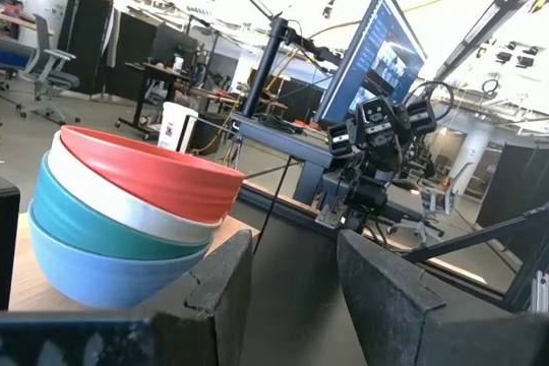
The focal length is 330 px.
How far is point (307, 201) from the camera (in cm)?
116.6
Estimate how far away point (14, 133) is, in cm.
291.5
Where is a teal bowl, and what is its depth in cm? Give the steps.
Position in the image: (67, 219)
Opposite edges: (35, 187), (175, 258)
Size in the image = √((175 − 35)² + (258 − 187)²) = 157 px
Physical size ≈ 10.7 cm
Depth = focal length × physical size ÷ size in the image = 330 × 10.7 ÷ 157 = 22.5 cm
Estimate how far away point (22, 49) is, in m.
3.26
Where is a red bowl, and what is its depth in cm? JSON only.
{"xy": [185, 184], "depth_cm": 22.3}
